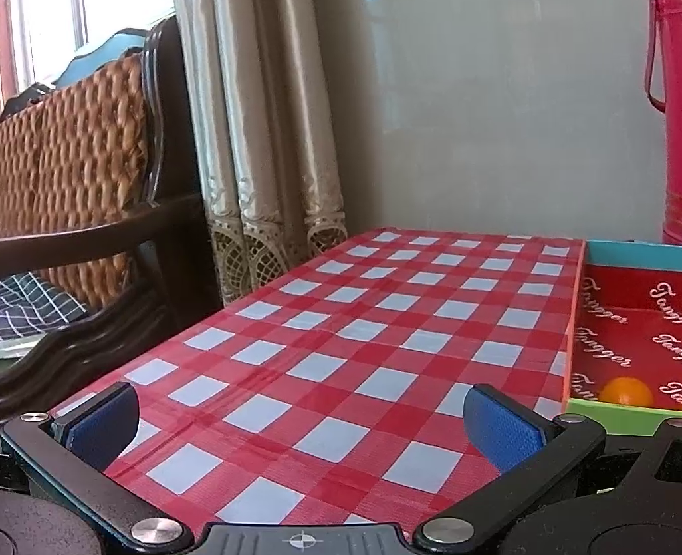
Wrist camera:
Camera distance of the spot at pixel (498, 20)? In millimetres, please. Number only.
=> 567
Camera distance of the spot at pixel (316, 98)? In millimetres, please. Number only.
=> 676
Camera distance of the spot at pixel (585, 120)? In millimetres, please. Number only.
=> 550
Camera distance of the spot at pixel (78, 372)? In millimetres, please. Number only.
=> 650
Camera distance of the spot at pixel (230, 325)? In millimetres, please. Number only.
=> 431
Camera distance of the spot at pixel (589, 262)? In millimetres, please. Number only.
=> 378
